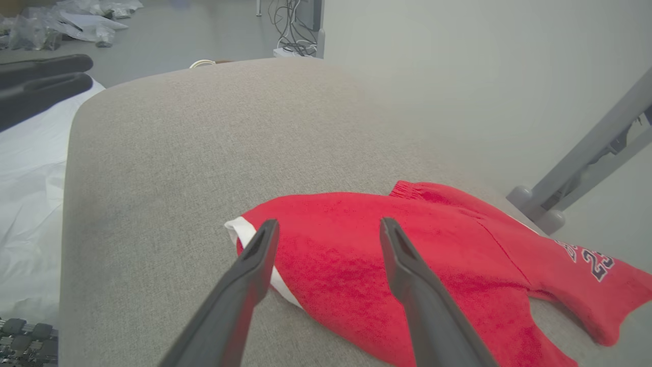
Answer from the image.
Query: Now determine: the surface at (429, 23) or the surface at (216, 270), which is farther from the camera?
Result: The surface at (429, 23)
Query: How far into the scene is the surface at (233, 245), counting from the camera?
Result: Around 231 millimeters
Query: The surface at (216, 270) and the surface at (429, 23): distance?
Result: Around 709 millimeters
